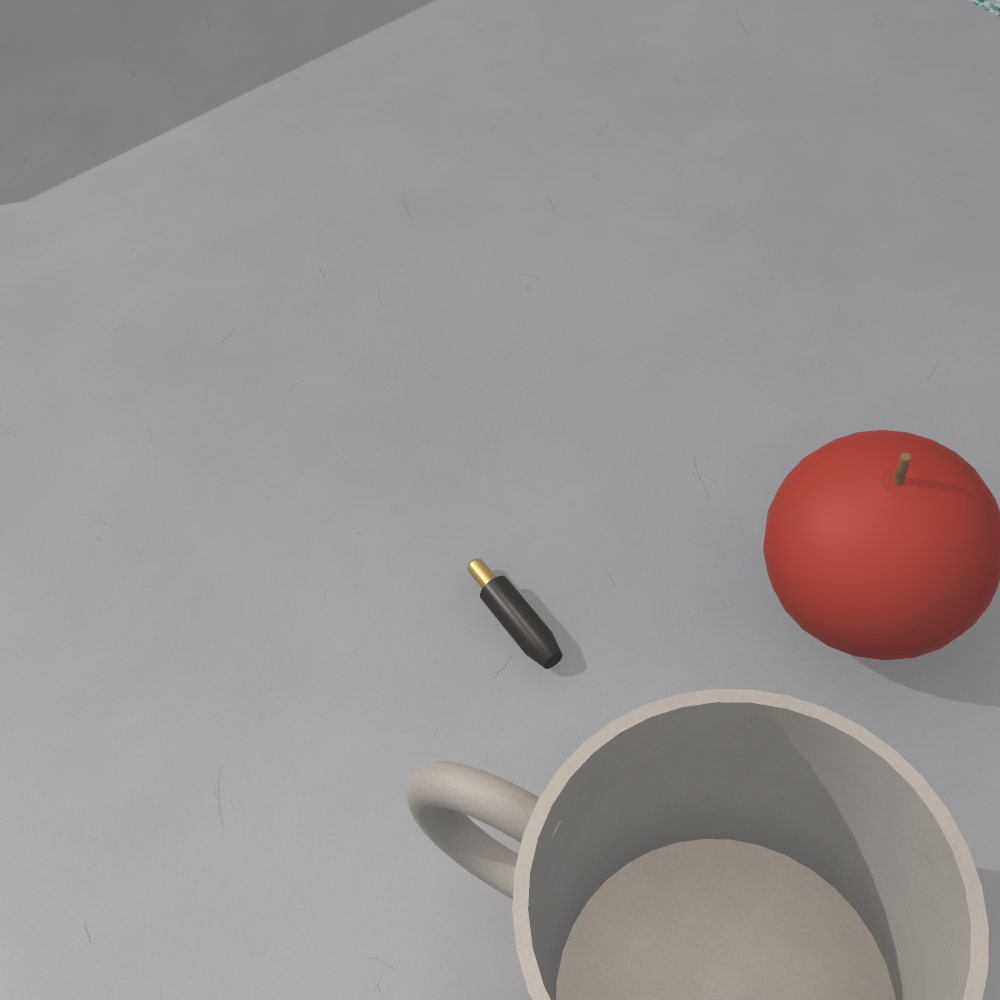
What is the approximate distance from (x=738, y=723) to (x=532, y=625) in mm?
100

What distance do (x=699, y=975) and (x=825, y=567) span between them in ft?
0.341

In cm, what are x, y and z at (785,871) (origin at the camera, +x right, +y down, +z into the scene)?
(7.1, 9.3, 30.0)

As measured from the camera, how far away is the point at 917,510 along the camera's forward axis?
297mm

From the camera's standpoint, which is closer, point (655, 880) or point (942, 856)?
point (942, 856)

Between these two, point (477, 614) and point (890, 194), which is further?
point (890, 194)

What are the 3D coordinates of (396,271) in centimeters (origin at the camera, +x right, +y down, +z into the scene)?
(-3.9, -8.6, 44.9)

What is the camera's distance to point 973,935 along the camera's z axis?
213 mm

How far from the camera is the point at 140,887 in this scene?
12.58 inches

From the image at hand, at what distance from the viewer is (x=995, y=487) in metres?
0.366

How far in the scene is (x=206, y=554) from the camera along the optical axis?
0.381 meters

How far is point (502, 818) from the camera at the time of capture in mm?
246

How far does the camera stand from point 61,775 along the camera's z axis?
1.119ft

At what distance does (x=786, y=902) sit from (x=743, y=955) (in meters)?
0.017

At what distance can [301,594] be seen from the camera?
369mm

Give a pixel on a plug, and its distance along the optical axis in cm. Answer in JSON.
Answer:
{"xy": [516, 616], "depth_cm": 34.5}

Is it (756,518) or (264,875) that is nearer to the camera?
(264,875)

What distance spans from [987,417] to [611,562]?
13.0 centimetres
